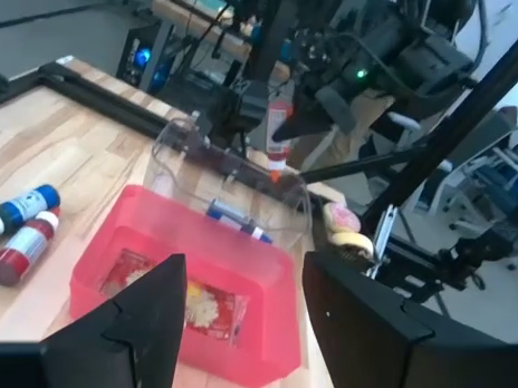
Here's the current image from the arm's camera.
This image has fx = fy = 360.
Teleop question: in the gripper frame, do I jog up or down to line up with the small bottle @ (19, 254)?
down
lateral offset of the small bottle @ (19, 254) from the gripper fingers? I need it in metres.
left 0.216 metres
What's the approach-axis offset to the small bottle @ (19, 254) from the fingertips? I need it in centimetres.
23.6 centimetres
